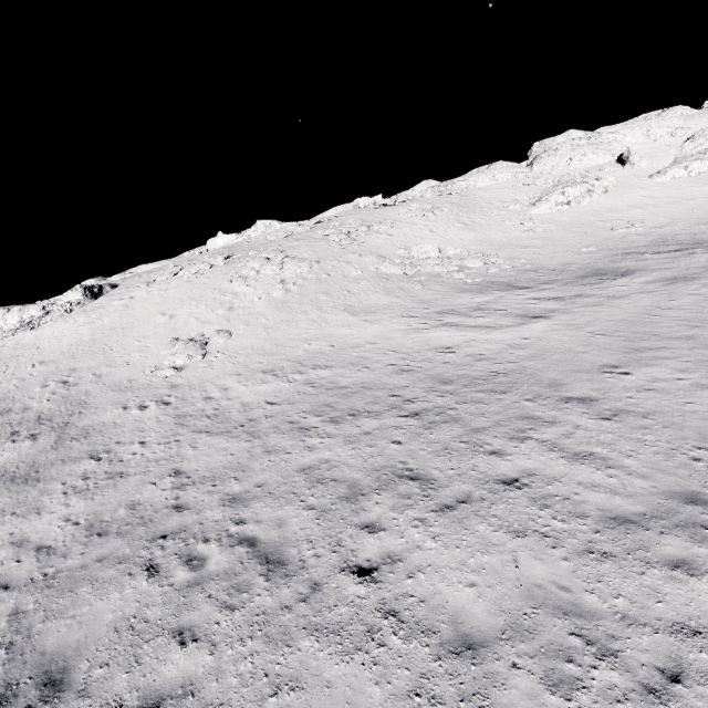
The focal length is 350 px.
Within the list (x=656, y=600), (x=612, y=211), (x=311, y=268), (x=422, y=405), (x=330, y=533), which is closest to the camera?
(x=656, y=600)

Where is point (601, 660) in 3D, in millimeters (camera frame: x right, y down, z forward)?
(3667, 4553, 5250)

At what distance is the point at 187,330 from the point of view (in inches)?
993

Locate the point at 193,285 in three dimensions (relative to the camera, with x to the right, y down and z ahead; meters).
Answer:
(-14.69, -6.21, 32.31)

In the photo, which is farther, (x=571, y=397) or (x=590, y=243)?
(x=590, y=243)

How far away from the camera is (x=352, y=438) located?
11.9 m

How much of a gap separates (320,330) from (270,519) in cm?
1480

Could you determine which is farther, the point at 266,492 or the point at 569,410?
the point at 569,410

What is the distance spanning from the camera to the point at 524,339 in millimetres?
16531

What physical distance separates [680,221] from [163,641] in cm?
4670

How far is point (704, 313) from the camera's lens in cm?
1545

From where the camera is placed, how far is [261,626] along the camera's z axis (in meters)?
6.60

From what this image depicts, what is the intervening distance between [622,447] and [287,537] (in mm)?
8846

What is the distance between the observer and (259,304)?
1062 inches

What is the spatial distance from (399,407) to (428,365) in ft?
11.8

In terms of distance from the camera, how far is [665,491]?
25.7 ft

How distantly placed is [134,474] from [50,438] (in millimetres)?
6967

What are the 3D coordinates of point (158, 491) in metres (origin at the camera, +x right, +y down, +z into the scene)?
(-6.21, 4.38, 11.27)

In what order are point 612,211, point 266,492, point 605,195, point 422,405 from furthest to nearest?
1. point 605,195
2. point 612,211
3. point 422,405
4. point 266,492

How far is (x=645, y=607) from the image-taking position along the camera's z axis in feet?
19.0

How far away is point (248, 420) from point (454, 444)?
831cm

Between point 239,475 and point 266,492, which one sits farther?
point 239,475

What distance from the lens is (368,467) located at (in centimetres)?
1031
